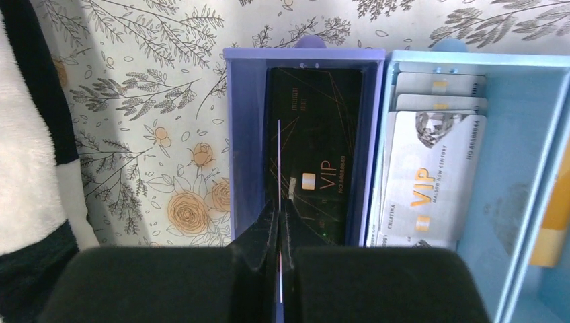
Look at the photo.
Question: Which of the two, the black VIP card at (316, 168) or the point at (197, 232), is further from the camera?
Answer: The point at (197, 232)

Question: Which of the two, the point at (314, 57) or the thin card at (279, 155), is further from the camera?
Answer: The thin card at (279, 155)

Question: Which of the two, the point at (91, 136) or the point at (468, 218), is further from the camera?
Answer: The point at (91, 136)

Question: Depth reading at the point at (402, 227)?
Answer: Approximately 19.8 cm

